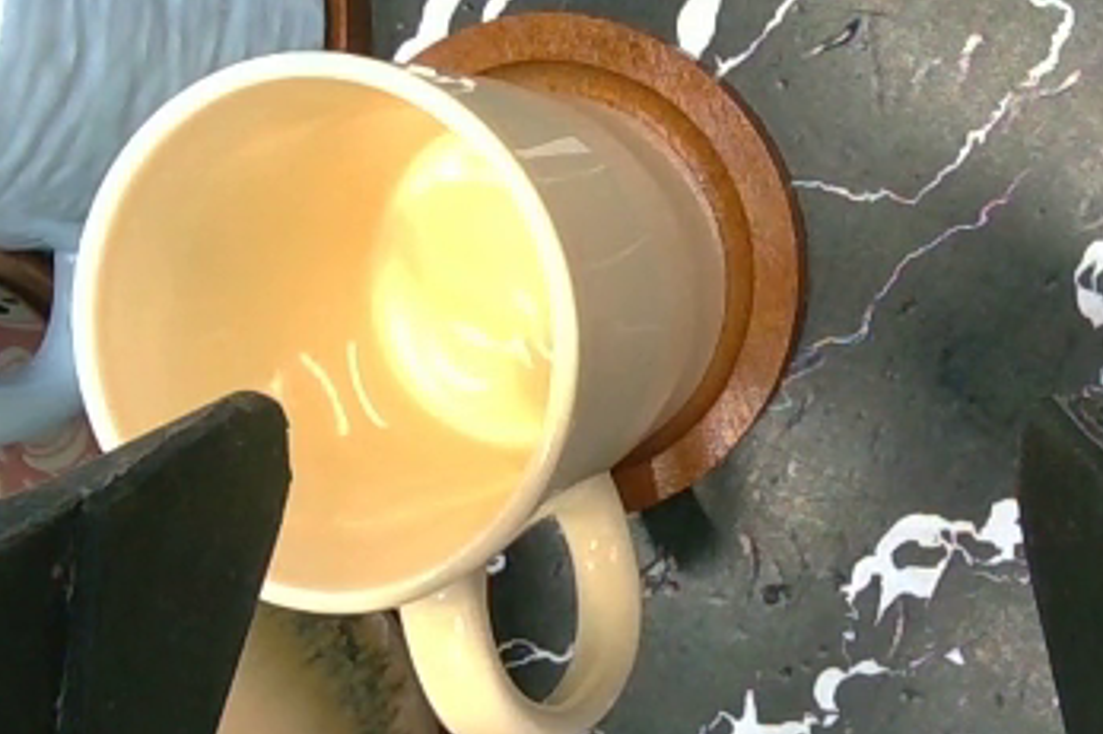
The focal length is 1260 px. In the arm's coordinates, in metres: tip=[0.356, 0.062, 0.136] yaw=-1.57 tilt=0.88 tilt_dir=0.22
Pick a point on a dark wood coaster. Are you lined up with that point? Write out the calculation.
Dark wood coaster: pixel (732, 249)
Going straight down, the gripper lands at: (803, 339)
Offset right in the picture ≈ -0.014 m
Offset up in the picture ≈ 0.019 m
Picture right, in the arm's axes = (cos(yaw), sin(yaw)) = (cos(-1.57), sin(-1.57)) = (0.001, -1.000)
Picture up, in the arm's axes = (-sin(yaw), cos(yaw)) = (1.000, 0.001)
Move = offset right × picture right + offset up × picture up = -0.014 × (0.001, -1.000) + 0.019 × (1.000, 0.001) = (0.019, 0.014) m
Target = tip + move = (0.356, 0.062) + (0.019, 0.014) = (0.375, 0.076) m
Distance to move = √(0.019² + 0.014²) = 0.024 m
Lined up (within 0.02 m)? 0.024 ≥ 0.02, so no
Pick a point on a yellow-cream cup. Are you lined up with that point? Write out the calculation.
Yellow-cream cup: pixel (383, 328)
Going straight down, the gripper lands at: (803, 339)
Offset right in the picture ≈ -0.066 m
Offset up in the picture ≈ 0.004 m
Picture right, in the arm's axes = (cos(yaw), sin(yaw)) = (cos(-1.57), sin(-1.57)) = (0.001, -1.000)
Picture up, in the arm's axes = (-sin(yaw), cos(yaw)) = (1.000, 0.001)
Move = offset right × picture right + offset up × picture up = -0.066 × (0.001, -1.000) + 0.004 × (1.000, 0.001) = (0.004, 0.066) m
Target = tip + move = (0.356, 0.062) + (0.004, 0.066) = (0.360, 0.128) m
Distance to move = √(0.004² + 0.066²) = 0.066 m
Lined up (within 0.02 m)? 0.066 ≥ 0.02, so no
